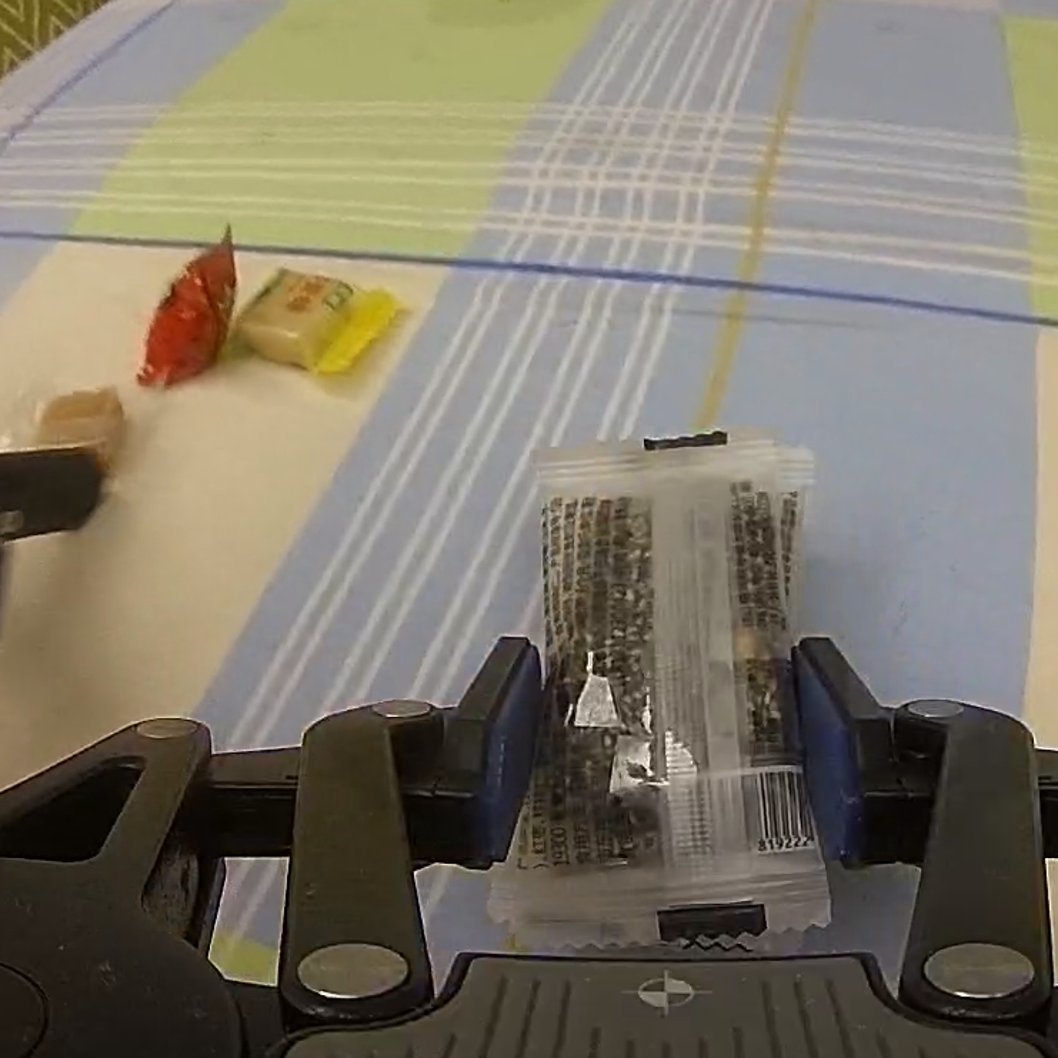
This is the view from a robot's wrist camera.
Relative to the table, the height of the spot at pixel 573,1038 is 10.3 cm.
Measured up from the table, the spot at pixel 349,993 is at 10.2 cm.
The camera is 16.4 cm above the table.
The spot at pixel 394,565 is 0.0 cm above the table.
